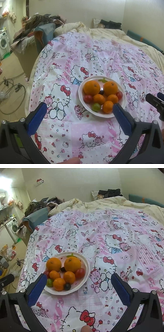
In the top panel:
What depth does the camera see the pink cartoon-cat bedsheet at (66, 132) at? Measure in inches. 7.2 inches
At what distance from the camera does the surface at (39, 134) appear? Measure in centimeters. 16.2 centimeters
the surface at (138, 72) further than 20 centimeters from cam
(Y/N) Y
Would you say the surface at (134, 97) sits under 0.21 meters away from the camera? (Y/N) N
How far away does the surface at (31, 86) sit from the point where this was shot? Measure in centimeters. 33.4 centimeters
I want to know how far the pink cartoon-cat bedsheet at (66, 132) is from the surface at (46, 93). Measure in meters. 0.156 meters
